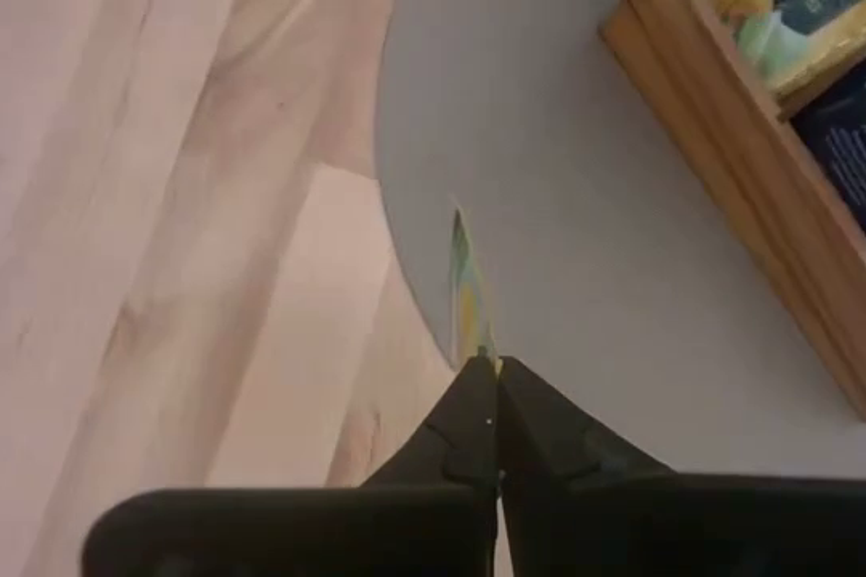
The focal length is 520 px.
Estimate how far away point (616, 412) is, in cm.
23.3
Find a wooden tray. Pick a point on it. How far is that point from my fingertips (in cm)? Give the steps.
Where the fingertips would meet: at (493, 380), depth ~ 10.9 cm
Wooden tray: at (666, 34), depth ~ 22.2 cm
Forward = object depth - fingertip depth = 22.2 - 10.9 = 11.3 cm
Right of the fingertips ~ 8.6 cm
Down from the fingertips ~ -12.9 cm
Total distance = sqrt(forward**2 + right**2 + down**2) = sqrt(11.3**2 + 8.6**2 + (-12.9)**2) = 19.2 cm
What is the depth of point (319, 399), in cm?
20.7
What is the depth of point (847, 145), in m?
0.198
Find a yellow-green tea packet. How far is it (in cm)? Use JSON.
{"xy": [797, 37], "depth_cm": 21.9}
